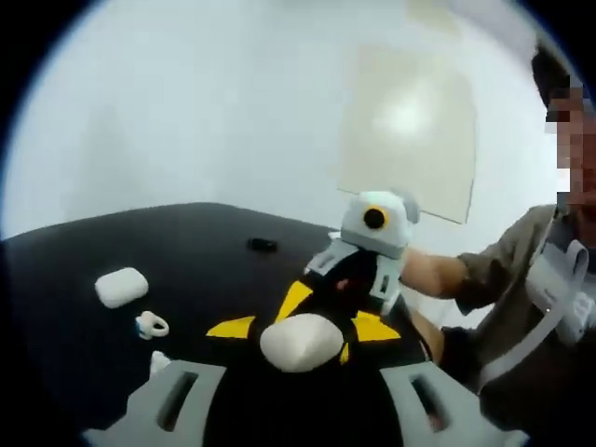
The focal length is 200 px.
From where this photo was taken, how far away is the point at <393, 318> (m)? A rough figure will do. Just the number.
0.20
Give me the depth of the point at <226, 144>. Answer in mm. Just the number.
791
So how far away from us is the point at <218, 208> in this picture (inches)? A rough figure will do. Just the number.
27
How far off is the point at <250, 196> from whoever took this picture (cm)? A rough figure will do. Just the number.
81
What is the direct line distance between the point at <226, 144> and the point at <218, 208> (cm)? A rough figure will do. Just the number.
33
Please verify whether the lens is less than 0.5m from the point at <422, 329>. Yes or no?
Yes
